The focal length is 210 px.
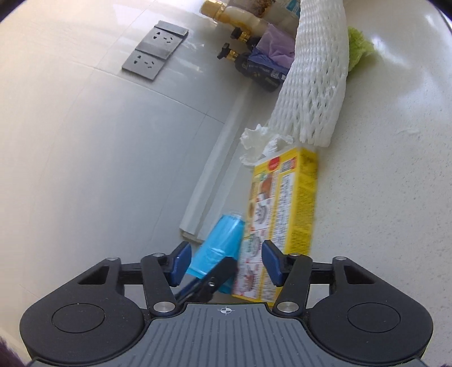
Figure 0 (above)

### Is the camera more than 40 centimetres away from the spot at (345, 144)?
No.

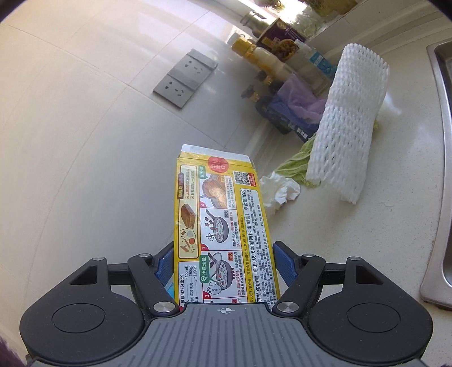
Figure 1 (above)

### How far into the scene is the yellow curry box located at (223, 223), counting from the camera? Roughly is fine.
Approx. 12 centimetres.

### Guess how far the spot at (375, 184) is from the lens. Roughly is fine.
Approx. 21 centimetres.

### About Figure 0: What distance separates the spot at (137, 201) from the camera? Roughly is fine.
Approx. 42 centimetres.

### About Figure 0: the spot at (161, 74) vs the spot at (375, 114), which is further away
The spot at (161, 74).

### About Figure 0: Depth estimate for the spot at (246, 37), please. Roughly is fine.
Approx. 39 centimetres.

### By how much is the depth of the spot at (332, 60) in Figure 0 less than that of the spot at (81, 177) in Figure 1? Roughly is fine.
24 centimetres.

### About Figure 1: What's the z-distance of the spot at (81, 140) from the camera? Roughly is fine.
Approx. 40 centimetres.

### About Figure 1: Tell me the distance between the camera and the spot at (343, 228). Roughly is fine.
Approx. 22 centimetres.

